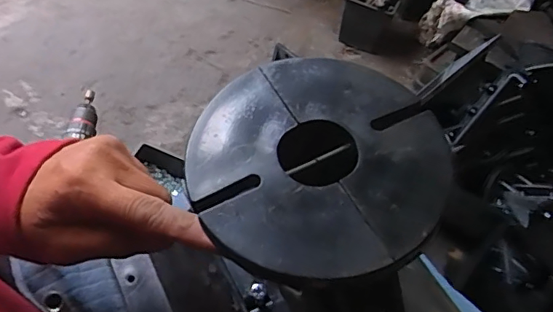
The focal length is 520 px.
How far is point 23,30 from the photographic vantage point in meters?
1.247

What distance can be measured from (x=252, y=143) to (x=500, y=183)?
0.796m

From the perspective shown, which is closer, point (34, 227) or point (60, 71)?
point (34, 227)

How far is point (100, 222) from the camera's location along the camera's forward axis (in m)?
0.280

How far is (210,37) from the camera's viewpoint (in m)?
1.283

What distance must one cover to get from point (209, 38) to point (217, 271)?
3.167ft

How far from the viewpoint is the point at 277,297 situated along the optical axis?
34.3 cm

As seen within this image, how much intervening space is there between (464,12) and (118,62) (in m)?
0.828

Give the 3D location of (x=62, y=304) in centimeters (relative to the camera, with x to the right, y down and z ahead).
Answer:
(-16.8, 11.6, 40.7)

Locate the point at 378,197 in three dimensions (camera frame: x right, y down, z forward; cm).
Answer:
(4.4, 1.8, 22.2)

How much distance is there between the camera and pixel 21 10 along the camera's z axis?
51.20 inches

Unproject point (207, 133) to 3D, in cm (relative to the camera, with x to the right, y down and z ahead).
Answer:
(-3.2, -1.1, 24.1)

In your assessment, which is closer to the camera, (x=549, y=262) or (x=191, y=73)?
(x=549, y=262)

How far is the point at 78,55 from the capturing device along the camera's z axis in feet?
4.017

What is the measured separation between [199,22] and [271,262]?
1204mm

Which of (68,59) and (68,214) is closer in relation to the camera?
(68,214)

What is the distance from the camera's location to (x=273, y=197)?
0.221 metres

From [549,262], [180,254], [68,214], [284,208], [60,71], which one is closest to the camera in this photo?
[284,208]

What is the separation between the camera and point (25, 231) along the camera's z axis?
0.922 feet

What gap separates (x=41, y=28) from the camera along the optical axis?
1.261 meters

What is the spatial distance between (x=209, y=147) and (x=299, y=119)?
0.145 feet

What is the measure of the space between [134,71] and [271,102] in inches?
40.74

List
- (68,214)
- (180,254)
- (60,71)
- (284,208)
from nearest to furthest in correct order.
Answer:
(284,208)
(68,214)
(180,254)
(60,71)
